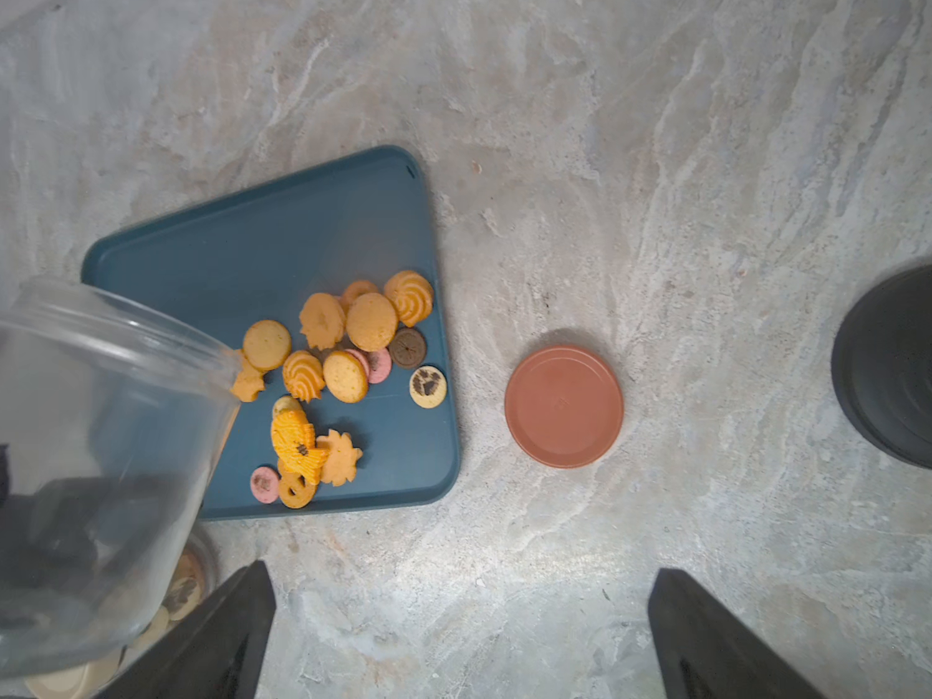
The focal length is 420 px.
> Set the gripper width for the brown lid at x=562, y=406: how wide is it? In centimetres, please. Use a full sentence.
The width of the brown lid at x=562, y=406 is 8.1 cm.
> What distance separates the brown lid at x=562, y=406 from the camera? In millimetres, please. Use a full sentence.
Seen from the camera, the brown lid at x=562, y=406 lies at a depth of 295 mm.
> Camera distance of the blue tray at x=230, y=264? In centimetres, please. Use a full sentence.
The blue tray at x=230, y=264 has a depth from the camera of 39.2 cm.
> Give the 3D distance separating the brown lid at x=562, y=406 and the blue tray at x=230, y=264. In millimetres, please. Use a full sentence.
The Euclidean distance from the brown lid at x=562, y=406 to the blue tray at x=230, y=264 measures 322 mm.
